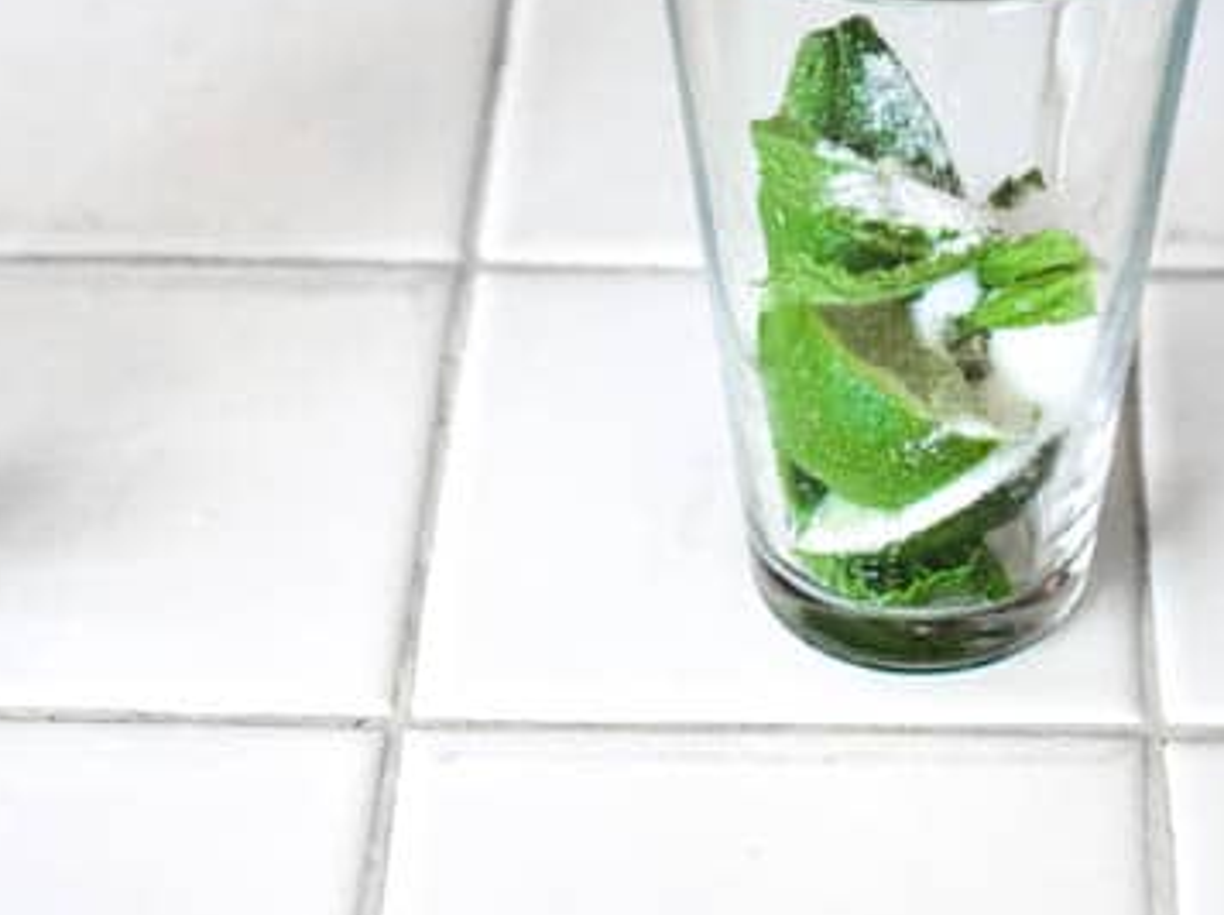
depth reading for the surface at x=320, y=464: 770 mm
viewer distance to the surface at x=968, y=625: 736 mm
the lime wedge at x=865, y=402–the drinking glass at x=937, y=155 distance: 35 mm
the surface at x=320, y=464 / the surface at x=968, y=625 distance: 105 mm
